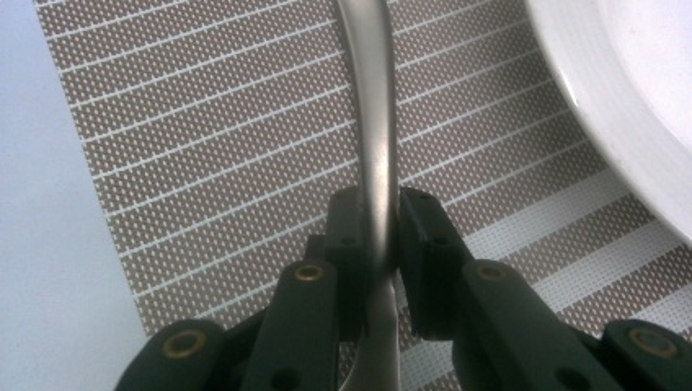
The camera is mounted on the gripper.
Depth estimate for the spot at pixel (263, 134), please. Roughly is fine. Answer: 0.11 m.
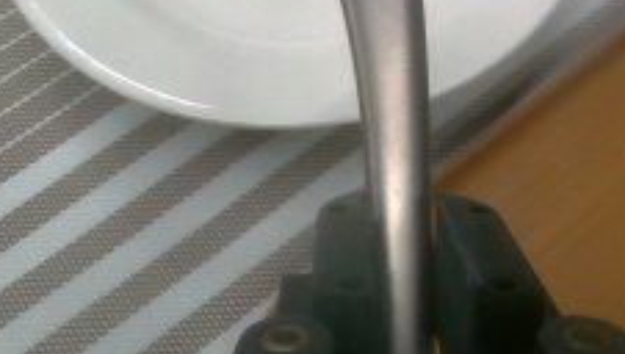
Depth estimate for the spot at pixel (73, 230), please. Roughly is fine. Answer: 0.20 m.
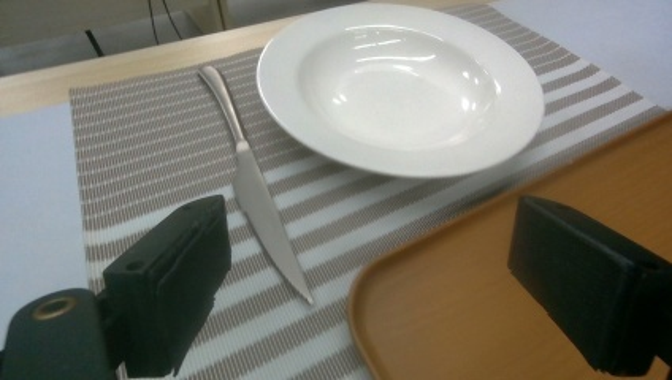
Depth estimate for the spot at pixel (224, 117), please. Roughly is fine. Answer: 0.27 m.
